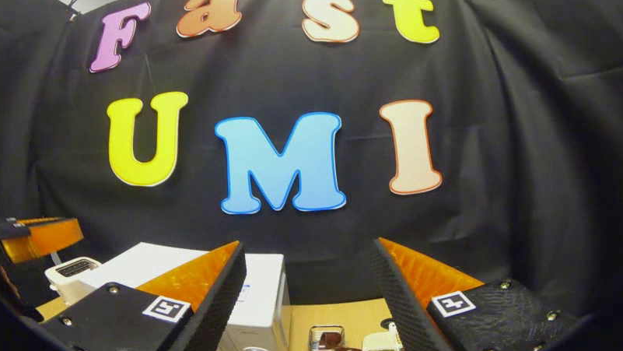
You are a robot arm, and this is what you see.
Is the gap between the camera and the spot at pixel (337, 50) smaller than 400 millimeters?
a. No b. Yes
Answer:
a
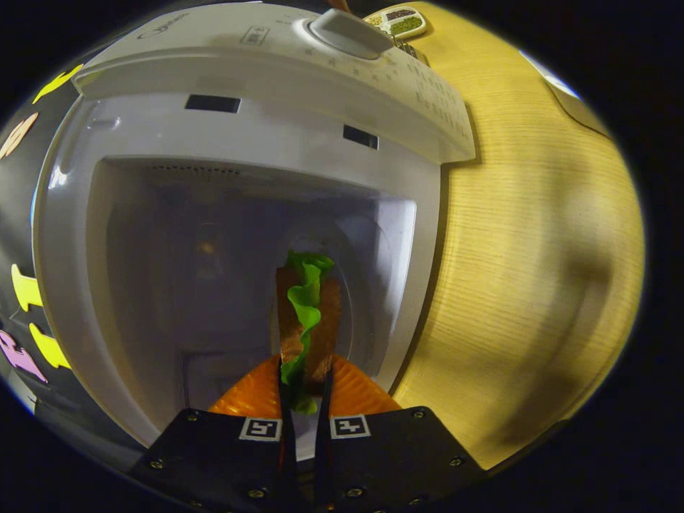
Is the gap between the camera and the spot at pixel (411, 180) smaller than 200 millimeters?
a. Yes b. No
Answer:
a
